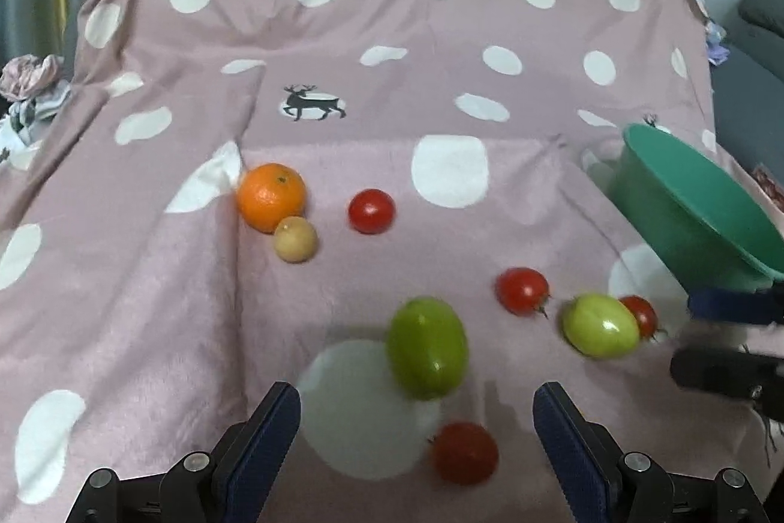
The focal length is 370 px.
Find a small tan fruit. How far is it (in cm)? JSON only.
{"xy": [296, 238], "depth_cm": 19.7}
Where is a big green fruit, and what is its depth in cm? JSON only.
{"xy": [427, 347], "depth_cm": 15.4}
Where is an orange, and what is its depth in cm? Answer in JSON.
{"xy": [272, 196], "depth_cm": 20.1}
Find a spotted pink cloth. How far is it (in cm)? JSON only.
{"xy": [122, 298], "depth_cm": 15.7}
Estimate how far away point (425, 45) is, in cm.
47.4
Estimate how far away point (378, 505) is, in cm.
13.3
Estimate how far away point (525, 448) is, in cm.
16.1
